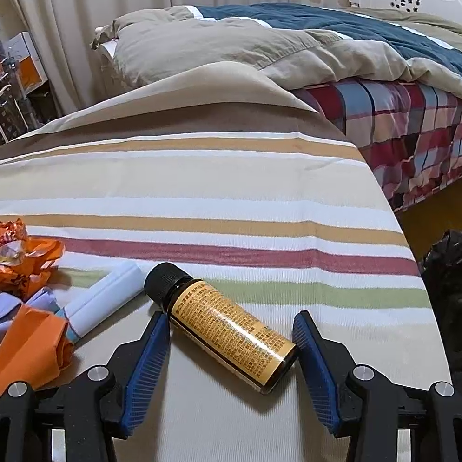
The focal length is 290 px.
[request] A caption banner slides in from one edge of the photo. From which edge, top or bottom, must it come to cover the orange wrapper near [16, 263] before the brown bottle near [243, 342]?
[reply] top
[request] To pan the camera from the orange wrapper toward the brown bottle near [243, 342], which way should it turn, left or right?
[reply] right
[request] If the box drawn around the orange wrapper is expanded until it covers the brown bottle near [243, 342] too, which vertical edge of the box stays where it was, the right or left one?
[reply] left
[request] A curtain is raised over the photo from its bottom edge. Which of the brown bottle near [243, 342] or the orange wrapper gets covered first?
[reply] the brown bottle
